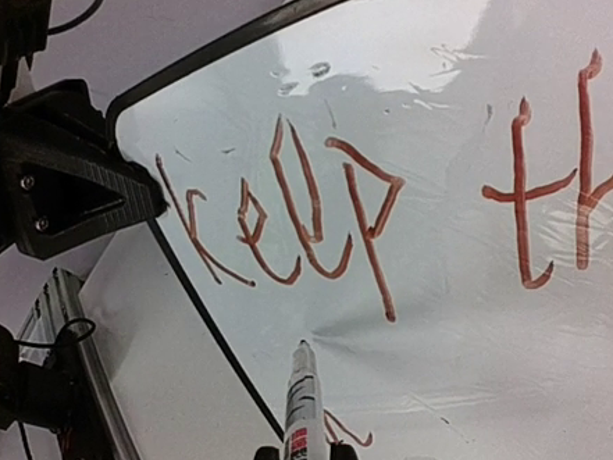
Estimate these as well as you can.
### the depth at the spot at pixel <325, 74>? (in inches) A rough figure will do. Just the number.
5

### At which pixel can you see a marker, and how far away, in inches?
<302, 445>, 4 in

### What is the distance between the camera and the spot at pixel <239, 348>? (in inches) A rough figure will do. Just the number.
8

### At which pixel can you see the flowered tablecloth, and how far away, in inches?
flowered tablecloth not visible

